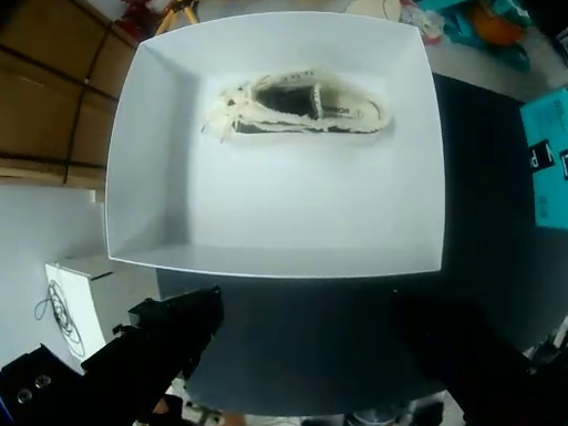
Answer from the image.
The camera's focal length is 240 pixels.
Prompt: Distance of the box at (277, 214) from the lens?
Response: 34.9 centimetres

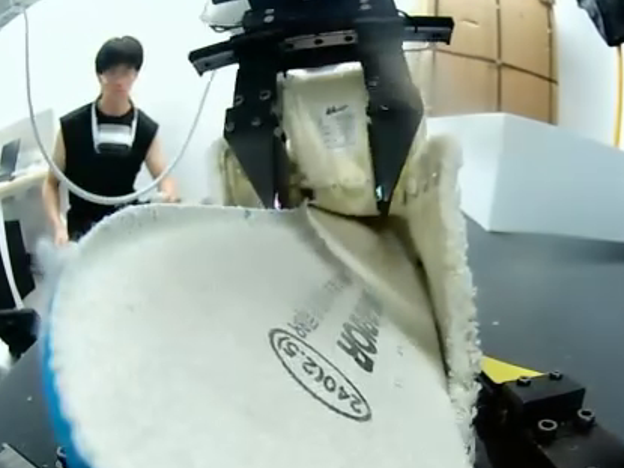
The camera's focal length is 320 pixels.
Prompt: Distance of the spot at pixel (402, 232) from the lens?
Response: 11.6 centimetres

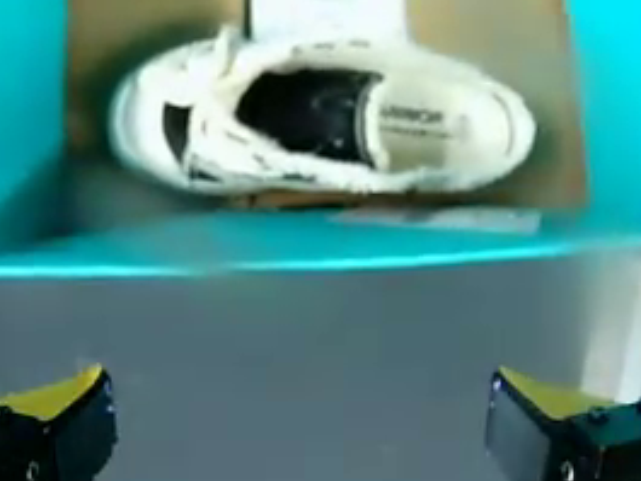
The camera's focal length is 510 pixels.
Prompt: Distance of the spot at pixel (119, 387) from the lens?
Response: 35.4 centimetres

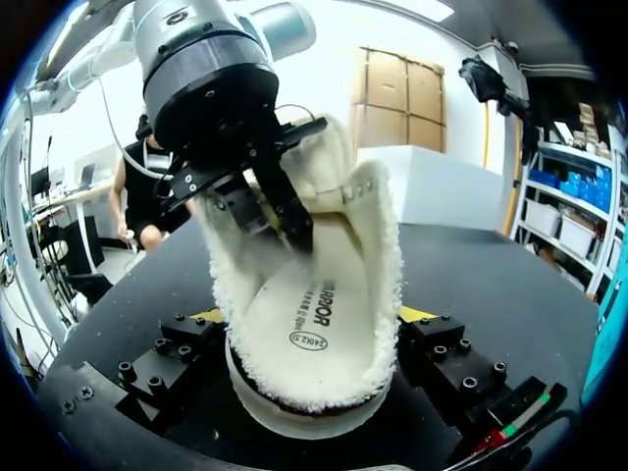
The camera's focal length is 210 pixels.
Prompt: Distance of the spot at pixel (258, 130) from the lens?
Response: 12.2 centimetres

